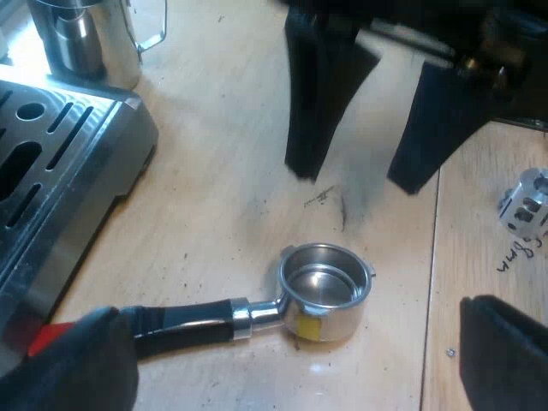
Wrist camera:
the surface at (13,335) ↔ the holder at (325,295) distance: 18.4 centimetres.
sensor-to-machine at (60,163) distance: 34.7 centimetres.
viewer distance to the holder at (325,295): 33.9 centimetres.
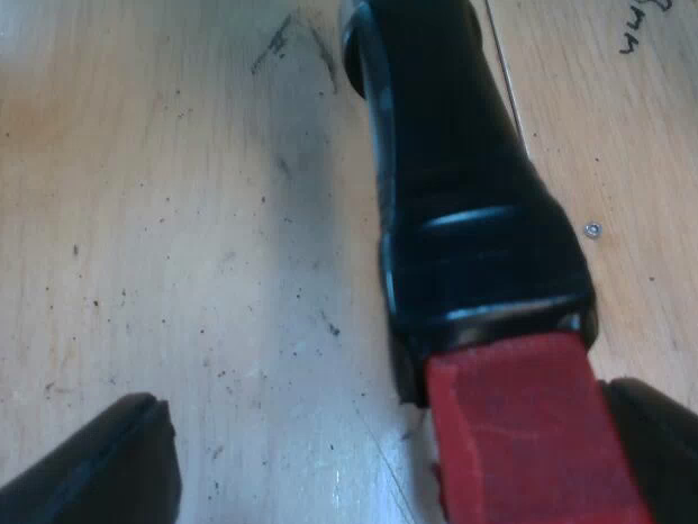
the surface at (683,9) ↔ the tiny metal nut at (592,229) distance: 11.1 centimetres.
sensor-to-wooden table at (160,215) distance: 26.7 centimetres.
viewer distance to the tiny metal nut at (592,229): 24.7 centimetres.
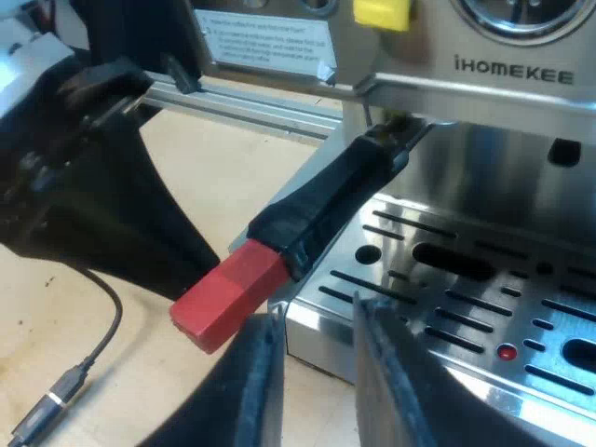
the machine at (513,101) ↔ the surface at (336,347) distance: 23.1 centimetres.
sensor-to-machine at (513,101) distance: 17.7 centimetres.
viewer distance to the surface at (129,348): 47.3 centimetres.
